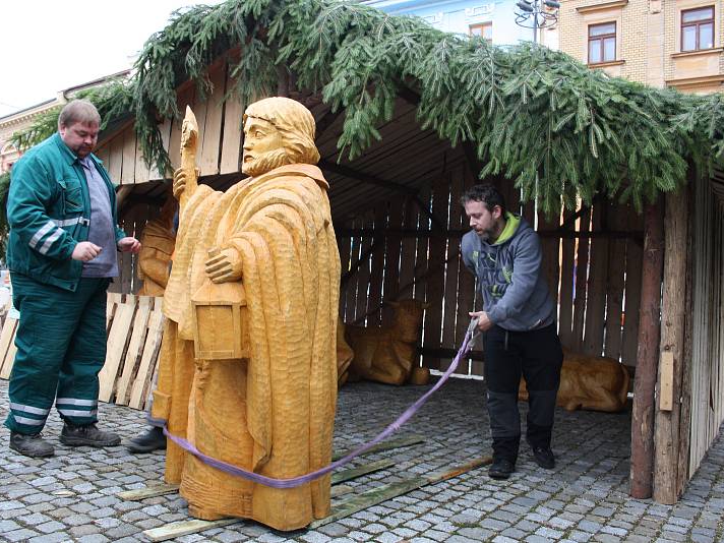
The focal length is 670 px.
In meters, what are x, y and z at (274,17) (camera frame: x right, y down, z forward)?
(-0.63, -1.81, 4.76)

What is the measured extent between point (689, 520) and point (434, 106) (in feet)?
8.98

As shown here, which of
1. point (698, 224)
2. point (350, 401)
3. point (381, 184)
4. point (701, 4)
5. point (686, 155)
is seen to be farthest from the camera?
point (701, 4)

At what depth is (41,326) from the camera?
4011mm

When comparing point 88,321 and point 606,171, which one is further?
point 88,321

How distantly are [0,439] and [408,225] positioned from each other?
566cm

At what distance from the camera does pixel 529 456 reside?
15.9ft

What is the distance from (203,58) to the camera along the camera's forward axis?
17.2 ft

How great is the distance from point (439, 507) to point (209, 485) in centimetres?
126

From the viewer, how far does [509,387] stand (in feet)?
14.4

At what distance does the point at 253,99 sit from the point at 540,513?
3.44m

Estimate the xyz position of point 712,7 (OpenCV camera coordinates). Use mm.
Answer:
(10271, -7739, 19754)

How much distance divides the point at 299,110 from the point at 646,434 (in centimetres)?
277

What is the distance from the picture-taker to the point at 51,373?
4043mm

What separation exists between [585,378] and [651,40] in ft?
55.2

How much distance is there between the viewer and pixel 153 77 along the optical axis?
5363 millimetres

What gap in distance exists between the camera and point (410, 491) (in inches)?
151

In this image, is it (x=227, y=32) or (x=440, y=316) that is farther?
(x=440, y=316)

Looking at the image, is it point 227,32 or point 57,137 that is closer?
point 57,137

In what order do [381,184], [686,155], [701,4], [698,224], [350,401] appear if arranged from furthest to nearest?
[701,4] > [381,184] > [350,401] > [698,224] > [686,155]

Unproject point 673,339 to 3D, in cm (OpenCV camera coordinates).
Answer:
(182, 40, 393)

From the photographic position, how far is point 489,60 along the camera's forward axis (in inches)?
154

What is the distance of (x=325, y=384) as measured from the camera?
3111 millimetres
